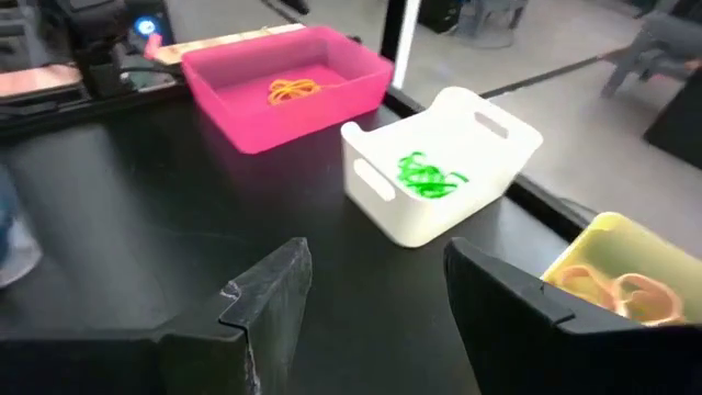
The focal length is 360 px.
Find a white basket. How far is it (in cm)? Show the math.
Position in the image: (446, 132)
Endpoints: (355, 202), (502, 110)
Apparent size = sqrt((502 - 355)^2 + (202 - 110)^2) = 173 px
Real size: about 21.0 cm
Depth = focal length * real size / apparent size = 360 * 21.0 / 173 = 43.7 cm
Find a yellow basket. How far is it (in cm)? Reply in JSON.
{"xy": [615, 246], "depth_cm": 34.3}
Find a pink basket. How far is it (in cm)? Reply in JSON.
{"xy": [233, 70], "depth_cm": 55.2}
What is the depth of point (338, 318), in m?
0.312
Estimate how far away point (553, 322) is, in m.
0.061
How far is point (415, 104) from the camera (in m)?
0.549
